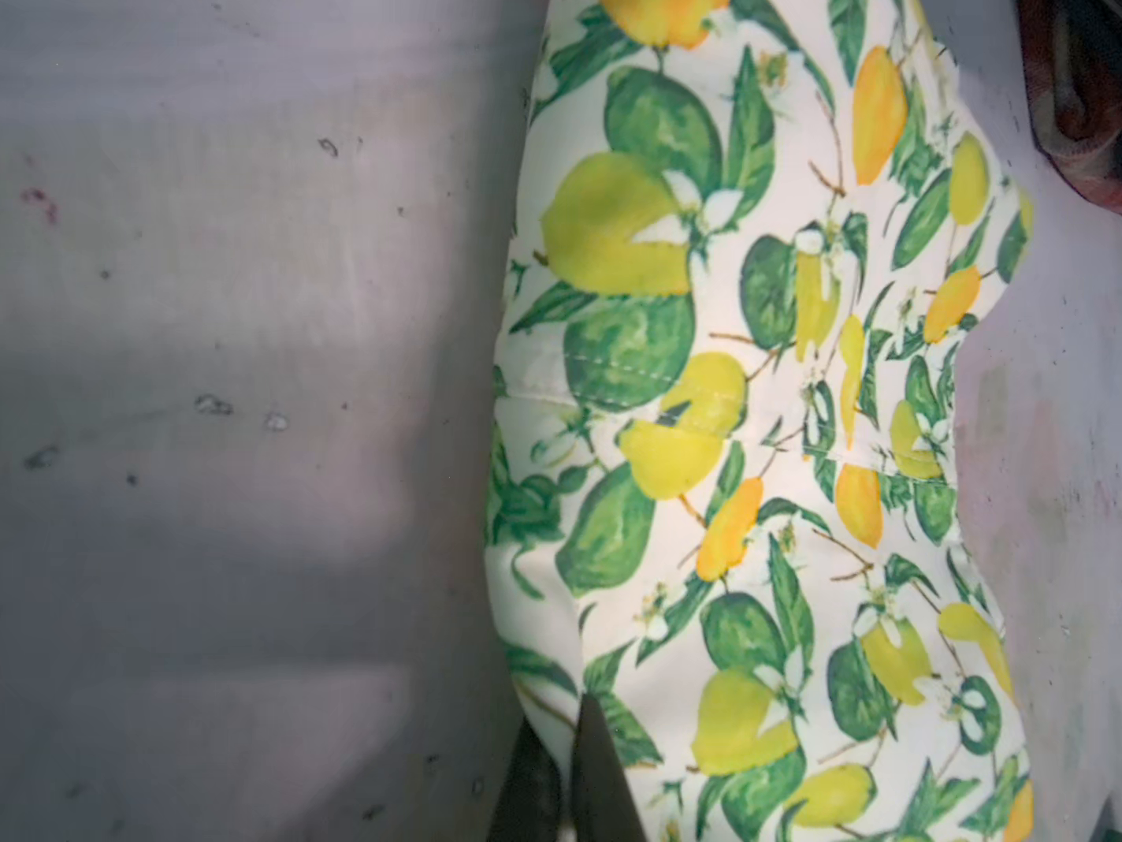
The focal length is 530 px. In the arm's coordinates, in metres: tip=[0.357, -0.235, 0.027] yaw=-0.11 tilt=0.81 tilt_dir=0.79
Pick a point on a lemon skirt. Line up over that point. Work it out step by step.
Lemon skirt: at (771, 232)
Going straight down, the gripper lands at: (511, 691)
Gap right in the picture ≈ 0.032 m
Gap up in the picture ≈ 0.083 m
Picture right, in the arm's axes = (cos(yaw), sin(yaw)) = (cos(-0.11), sin(-0.11)) = (0.994, -0.110)
Picture up, in the arm's axes = (-sin(yaw), cos(yaw)) = (0.110, 0.994)
Move = gap right · picture right + gap up · picture up = 0.032 · (0.994, -0.110) + 0.083 · (0.110, 0.994) = (0.041, 0.079) m
Goal = tip + move = (0.357, -0.235) + (0.041, 0.079) = (0.398, -0.156) m
Distance to move = √(0.041² + 0.079²) = 0.089 m
Lined up before the move (within 0.02 m)? 0.089 ≥ 0.02, so no
